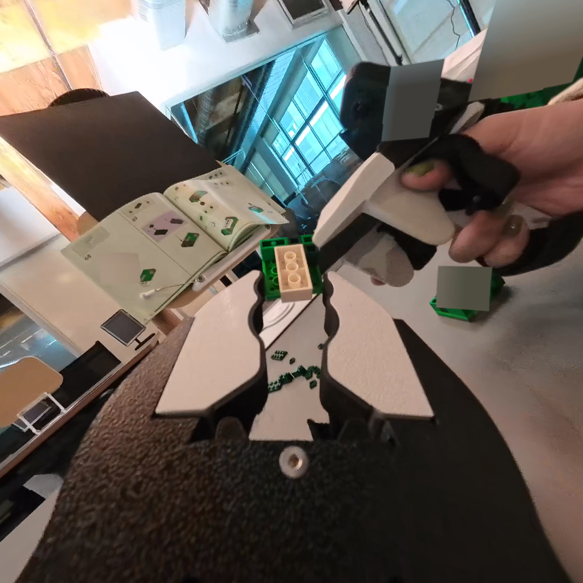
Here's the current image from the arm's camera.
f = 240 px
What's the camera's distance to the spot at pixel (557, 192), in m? 0.141m
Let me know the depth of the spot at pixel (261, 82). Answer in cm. 403.9cm
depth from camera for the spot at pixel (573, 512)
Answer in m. 0.097m
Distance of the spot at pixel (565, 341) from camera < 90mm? no
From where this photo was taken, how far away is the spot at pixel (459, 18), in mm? 2878mm
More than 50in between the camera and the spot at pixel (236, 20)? yes
